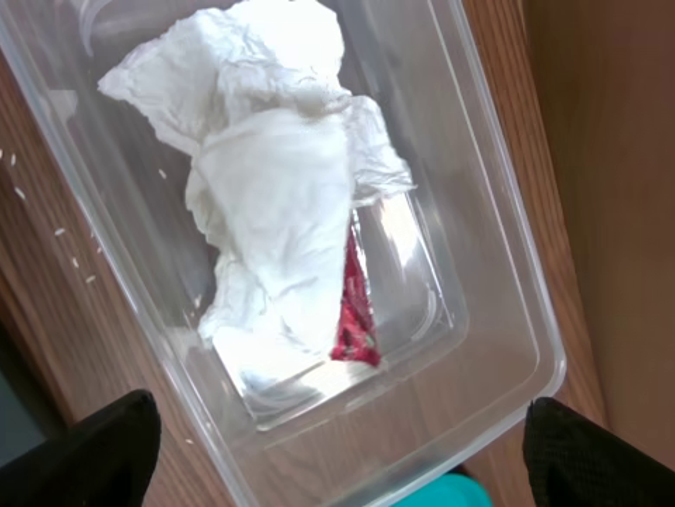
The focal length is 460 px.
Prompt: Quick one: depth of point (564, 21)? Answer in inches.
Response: about 12.6 in

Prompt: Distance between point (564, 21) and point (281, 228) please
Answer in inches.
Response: about 10.0 in

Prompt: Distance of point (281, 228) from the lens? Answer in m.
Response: about 0.247 m

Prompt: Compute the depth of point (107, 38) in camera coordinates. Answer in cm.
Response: about 25.8 cm

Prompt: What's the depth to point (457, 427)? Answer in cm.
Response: about 24.8 cm

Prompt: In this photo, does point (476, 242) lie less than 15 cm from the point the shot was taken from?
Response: no

